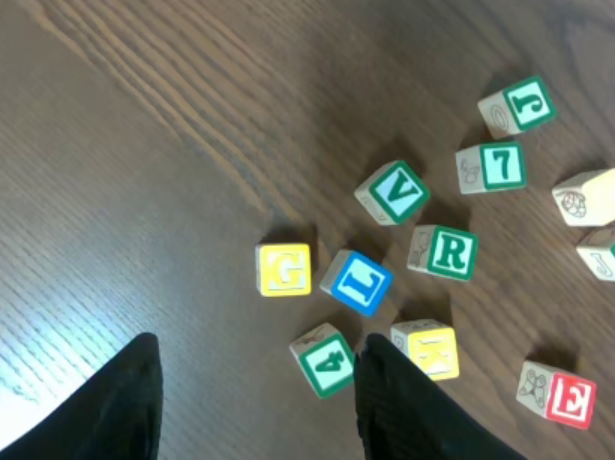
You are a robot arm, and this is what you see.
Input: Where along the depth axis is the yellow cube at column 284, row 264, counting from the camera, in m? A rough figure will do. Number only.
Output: 0.29
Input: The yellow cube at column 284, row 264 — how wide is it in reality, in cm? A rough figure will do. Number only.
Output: 3
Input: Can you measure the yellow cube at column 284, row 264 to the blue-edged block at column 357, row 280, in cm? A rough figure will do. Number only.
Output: 5
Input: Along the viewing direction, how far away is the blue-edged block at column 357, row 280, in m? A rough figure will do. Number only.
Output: 0.29
